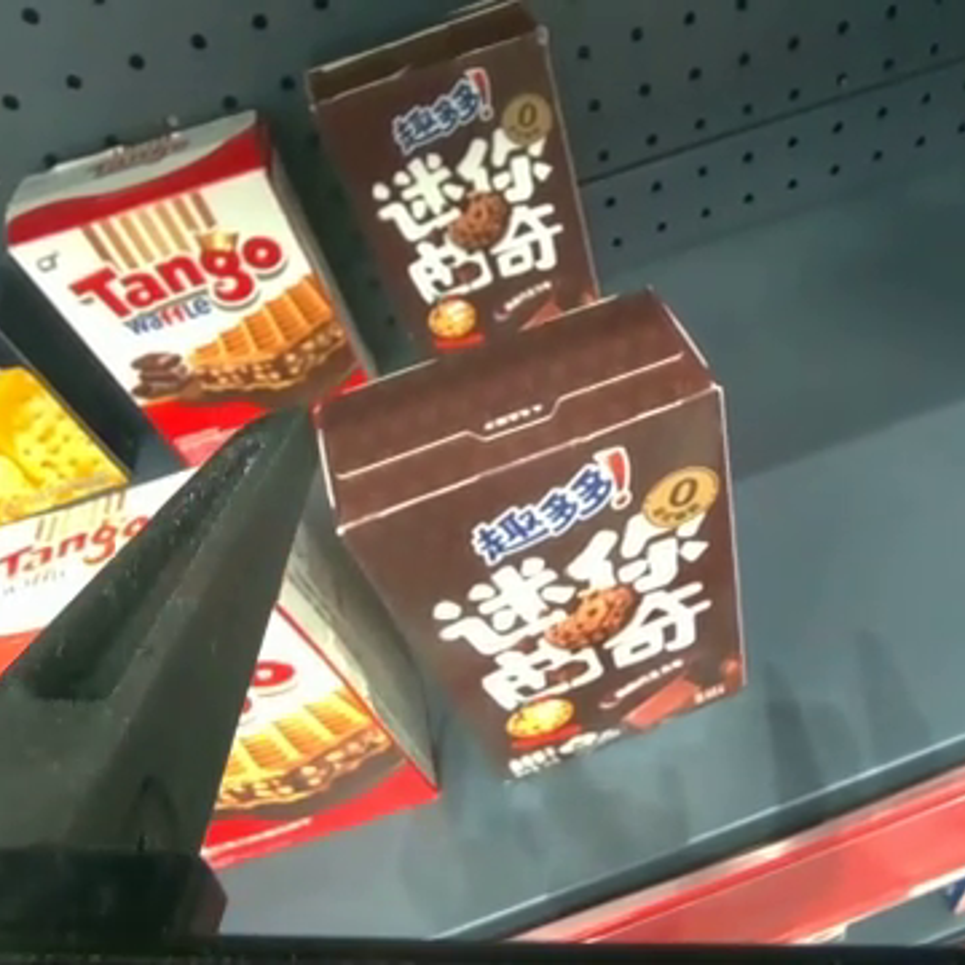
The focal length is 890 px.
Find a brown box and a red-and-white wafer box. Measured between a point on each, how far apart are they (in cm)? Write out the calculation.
Brown box: at (524, 459), depth ~ 19.6 cm
Red-and-white wafer box: at (162, 239), depth ~ 33.8 cm
Gap in the image plane ~ 17.5 cm
Depth gap = 33.8 - 19.6 = 14.2 cm
Distance = sqrt(gap in the image plane**2 + depth gap**2) = sqrt(17.5**2 + 14.2**2) = 22.5 cm
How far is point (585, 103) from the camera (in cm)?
41.1
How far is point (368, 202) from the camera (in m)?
0.36
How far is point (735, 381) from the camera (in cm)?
41.8
